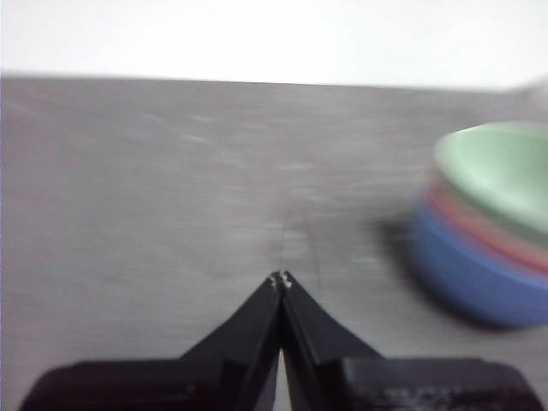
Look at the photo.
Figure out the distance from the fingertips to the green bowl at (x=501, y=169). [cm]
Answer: ~29.4 cm
